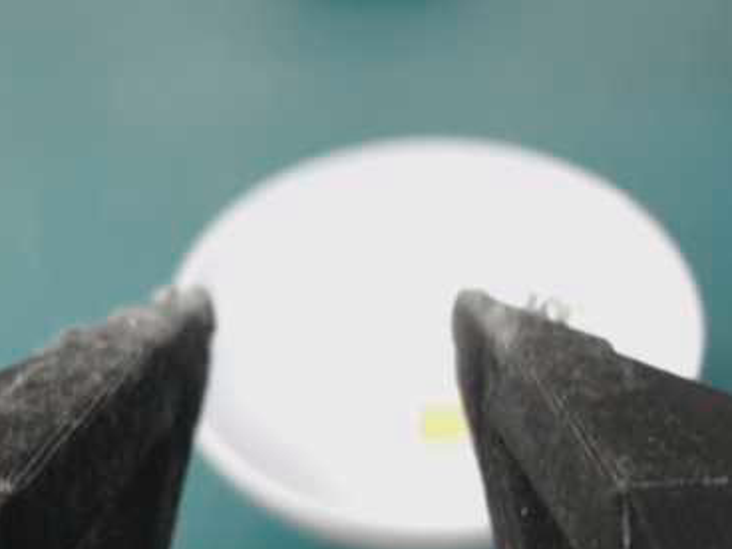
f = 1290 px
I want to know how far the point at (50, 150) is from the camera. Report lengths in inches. 21.5 in
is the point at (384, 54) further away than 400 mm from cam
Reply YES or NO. YES
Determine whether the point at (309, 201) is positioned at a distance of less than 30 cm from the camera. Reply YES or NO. NO
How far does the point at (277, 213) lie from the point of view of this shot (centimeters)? 42.2 cm
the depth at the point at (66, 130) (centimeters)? 55.5 cm
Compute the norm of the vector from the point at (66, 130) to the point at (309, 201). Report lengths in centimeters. 17.3 cm
